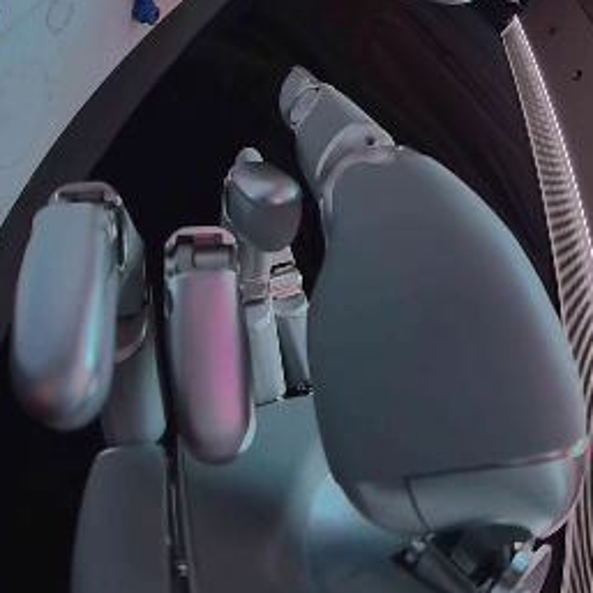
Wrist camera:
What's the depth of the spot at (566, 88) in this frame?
~129.3 cm
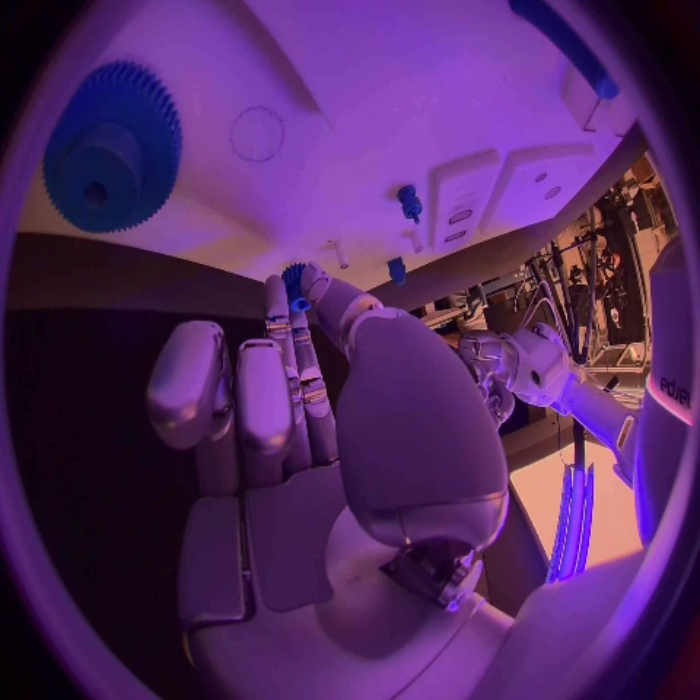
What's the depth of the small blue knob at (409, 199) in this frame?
~11.5 cm
